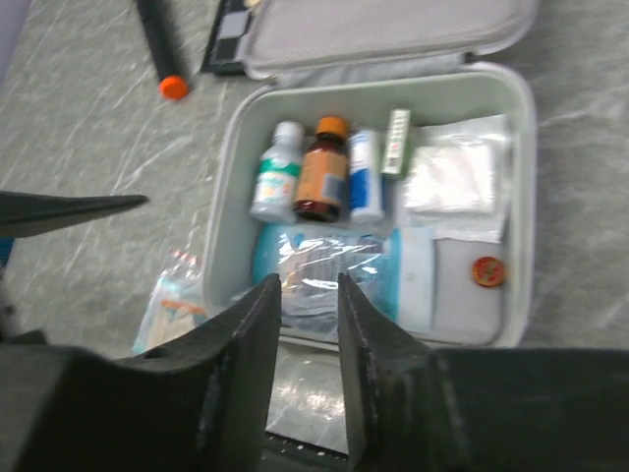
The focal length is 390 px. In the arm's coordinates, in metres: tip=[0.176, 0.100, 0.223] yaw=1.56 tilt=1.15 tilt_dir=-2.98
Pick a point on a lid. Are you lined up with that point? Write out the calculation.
Lid: at (293, 33)
Going straight down, the gripper lands at: (404, 307)
Offset right in the picture ≈ -0.079 m
Offset up in the picture ≈ 0.248 m
Picture right, in the arm's axes = (cos(yaw), sin(yaw)) = (cos(1.56), sin(1.56)) = (0.011, 1.000)
Picture up, in the arm's axes = (-sin(yaw), cos(yaw)) = (-1.000, 0.011)
Move = offset right · picture right + offset up · picture up = -0.079 · (0.011, 1.000) + 0.248 · (-1.000, 0.011) = (-0.249, -0.076) m
Goal = tip + move = (0.176, 0.100) + (-0.249, -0.076) = (-0.073, 0.024) m
Distance to move = √((-0.249)² + (-0.076)²) = 0.260 m
Lined up (within 0.02 m)? 0.260 ≥ 0.02, so no
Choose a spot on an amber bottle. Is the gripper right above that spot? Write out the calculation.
Amber bottle: at (324, 171)
Going straight down, the gripper lands at: (404, 307)
Offset right in the picture ≈ -0.062 m
Offset up in the picture ≈ 0.124 m
Picture right, in the arm's axes = (cos(yaw), sin(yaw)) = (cos(1.56), sin(1.56)) = (0.011, 1.000)
Picture up, in the arm's axes = (-sin(yaw), cos(yaw)) = (-1.000, 0.011)
Move = offset right · picture right + offset up · picture up = -0.062 · (0.011, 1.000) + 0.124 · (-1.000, 0.011) = (-0.125, -0.061) m
Goal = tip + move = (0.176, 0.100) + (-0.125, -0.061) = (0.051, 0.039) m
Distance to move = √((-0.125)² + (-0.061)²) = 0.139 m
Lined up (within 0.02 m)? 0.139 ≥ 0.02, so no
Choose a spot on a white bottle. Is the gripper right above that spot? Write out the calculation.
White bottle: at (280, 162)
Going straight down, the gripper lands at: (404, 307)
Offset right in the picture ≈ -0.108 m
Offset up in the picture ≈ 0.139 m
Picture right, in the arm's axes = (cos(yaw), sin(yaw)) = (cos(1.56), sin(1.56)) = (0.011, 1.000)
Picture up, in the arm's axes = (-sin(yaw), cos(yaw)) = (-1.000, 0.011)
Move = offset right · picture right + offset up · picture up = -0.108 · (0.011, 1.000) + 0.139 · (-1.000, 0.011) = (-0.140, -0.106) m
Goal = tip + move = (0.176, 0.100) + (-0.140, -0.106) = (0.036, -0.006) m
Distance to move = √((-0.140)² + (-0.106)²) = 0.176 m
Lined up (within 0.02 m)? 0.176 ≥ 0.02, so no
